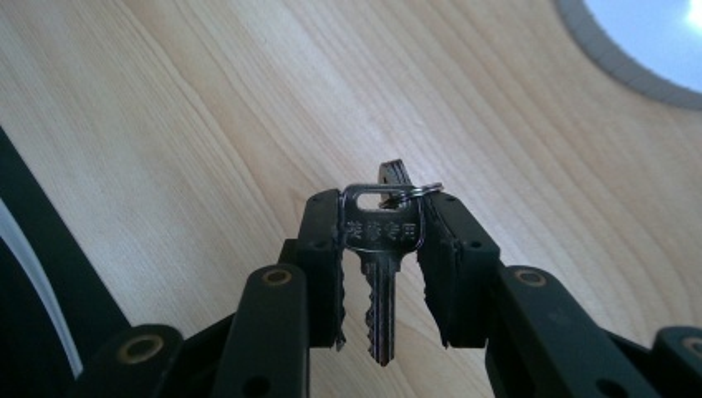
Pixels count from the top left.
The camera sees point (128, 239) at a depth of 7 inches.
The camera sees point (669, 237) at a depth of 7 inches.
The camera sees point (606, 169) at a depth of 7 inches.
The camera sees point (174, 165) at a depth of 7 inches.
The camera sees point (32, 264) at a depth of 7 inches.
The camera sees point (383, 329) at a depth of 3 inches.
From the viewpoint of this photo, point (27, 339) is 7 inches away.
